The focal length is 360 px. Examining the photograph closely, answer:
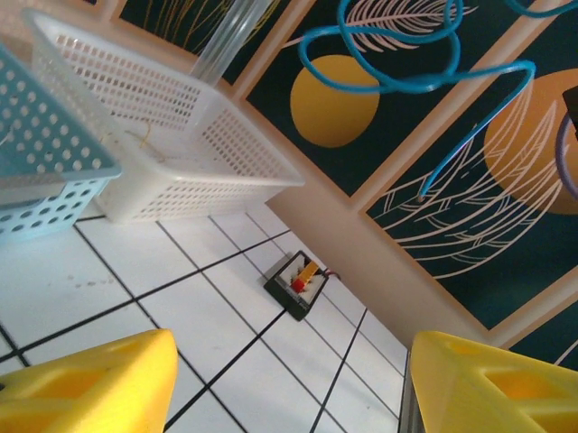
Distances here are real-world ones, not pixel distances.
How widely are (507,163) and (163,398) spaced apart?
2.191 ft

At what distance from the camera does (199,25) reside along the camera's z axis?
26.86 inches

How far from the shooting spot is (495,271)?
62.6cm

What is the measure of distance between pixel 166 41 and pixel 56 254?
50.2 cm

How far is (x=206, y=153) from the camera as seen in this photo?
0.648 meters

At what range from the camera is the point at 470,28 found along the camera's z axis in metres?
0.594

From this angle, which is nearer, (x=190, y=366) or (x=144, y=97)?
(x=190, y=366)

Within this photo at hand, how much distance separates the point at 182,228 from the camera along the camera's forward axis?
45.1 cm

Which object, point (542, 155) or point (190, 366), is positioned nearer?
point (190, 366)

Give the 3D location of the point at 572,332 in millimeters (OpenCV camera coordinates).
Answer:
(480, 192, 595)

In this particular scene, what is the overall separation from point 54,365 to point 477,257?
26.96 inches

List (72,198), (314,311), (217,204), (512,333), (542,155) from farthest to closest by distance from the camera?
(512,333)
(542,155)
(314,311)
(217,204)
(72,198)

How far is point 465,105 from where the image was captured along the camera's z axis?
0.612m

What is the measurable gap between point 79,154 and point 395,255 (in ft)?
1.822

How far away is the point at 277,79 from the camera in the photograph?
73.2 centimetres

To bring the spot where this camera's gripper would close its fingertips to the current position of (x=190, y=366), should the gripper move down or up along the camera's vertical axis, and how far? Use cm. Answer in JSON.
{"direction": "down", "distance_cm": 9.4}

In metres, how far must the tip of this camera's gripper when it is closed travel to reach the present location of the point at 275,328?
0.346

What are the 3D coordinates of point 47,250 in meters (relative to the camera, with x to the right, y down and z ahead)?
(-0.201, 0.027, 0.297)

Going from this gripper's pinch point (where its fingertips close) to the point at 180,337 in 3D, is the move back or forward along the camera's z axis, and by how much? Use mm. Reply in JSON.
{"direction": "forward", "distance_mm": 229}

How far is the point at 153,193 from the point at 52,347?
0.153 m

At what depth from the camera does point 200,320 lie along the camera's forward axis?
35.4cm

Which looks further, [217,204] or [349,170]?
[349,170]

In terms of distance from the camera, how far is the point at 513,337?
0.628 meters

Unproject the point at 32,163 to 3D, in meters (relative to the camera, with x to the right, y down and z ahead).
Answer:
(-0.239, -0.051, 0.331)

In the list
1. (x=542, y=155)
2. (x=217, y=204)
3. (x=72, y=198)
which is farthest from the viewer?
(x=542, y=155)

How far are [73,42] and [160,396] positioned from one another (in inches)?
18.43

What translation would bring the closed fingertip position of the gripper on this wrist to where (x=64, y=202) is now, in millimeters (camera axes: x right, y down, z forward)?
(-180, -47, 190)
